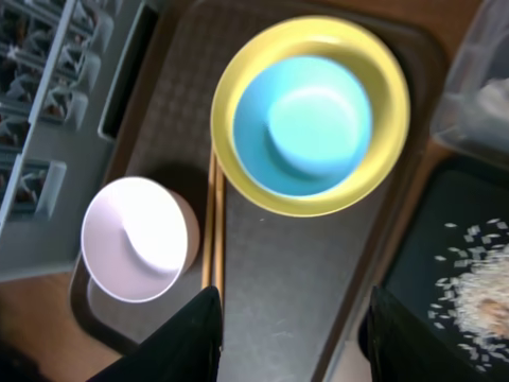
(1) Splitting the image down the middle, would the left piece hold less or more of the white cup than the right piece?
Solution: more
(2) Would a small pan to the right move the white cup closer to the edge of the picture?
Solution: yes
